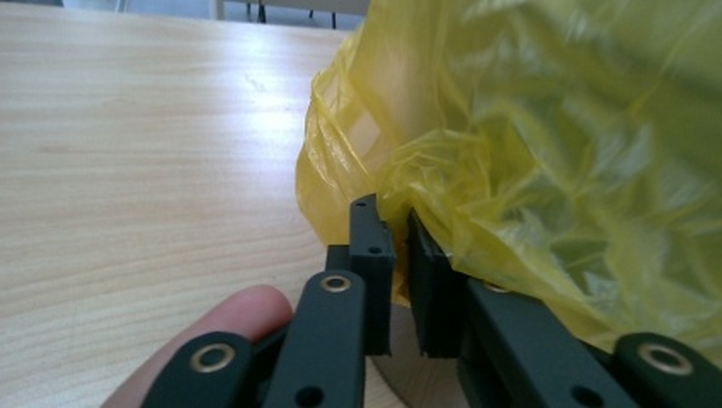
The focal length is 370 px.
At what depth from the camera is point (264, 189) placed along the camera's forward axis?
24.5 cm

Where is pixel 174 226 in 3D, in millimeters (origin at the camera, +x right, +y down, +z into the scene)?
(-106, 13, 209)

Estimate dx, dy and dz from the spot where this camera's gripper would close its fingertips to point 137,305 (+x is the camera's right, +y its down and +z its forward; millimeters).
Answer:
(-115, 40, 59)

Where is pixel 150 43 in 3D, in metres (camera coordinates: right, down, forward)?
(-0.209, -0.160, 0.364)

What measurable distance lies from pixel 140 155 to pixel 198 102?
79 millimetres

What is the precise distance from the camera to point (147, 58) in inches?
13.38

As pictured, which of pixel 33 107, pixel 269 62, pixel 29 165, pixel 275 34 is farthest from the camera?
pixel 275 34

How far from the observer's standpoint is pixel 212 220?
21.8cm

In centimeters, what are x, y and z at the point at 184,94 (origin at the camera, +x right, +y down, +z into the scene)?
(-14.8, -9.3, 30.9)

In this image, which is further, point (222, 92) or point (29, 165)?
point (222, 92)

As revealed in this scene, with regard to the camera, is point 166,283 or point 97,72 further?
point 97,72

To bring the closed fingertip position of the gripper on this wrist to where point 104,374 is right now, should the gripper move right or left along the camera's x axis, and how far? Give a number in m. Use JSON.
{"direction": "left", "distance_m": 0.114}

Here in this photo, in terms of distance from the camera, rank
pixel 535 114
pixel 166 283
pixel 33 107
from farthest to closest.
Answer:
pixel 33 107 → pixel 166 283 → pixel 535 114

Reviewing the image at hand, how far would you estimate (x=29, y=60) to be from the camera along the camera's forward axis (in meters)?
0.299

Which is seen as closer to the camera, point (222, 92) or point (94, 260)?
point (94, 260)

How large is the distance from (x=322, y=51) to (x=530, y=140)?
40.6 cm

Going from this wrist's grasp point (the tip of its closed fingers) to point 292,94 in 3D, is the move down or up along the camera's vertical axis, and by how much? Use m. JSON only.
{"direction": "up", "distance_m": 0.111}

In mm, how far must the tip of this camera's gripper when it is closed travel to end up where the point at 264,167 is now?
171

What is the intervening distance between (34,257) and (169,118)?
13.8 centimetres

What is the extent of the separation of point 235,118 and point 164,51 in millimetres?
132

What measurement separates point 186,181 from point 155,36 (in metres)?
0.233

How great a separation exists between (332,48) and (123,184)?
0.307 m

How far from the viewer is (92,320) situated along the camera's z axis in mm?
163

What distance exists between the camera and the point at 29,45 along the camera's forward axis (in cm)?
31.5

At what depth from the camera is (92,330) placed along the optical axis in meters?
0.160

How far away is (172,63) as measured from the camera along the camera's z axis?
1.125ft

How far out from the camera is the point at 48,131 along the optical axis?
0.243 metres
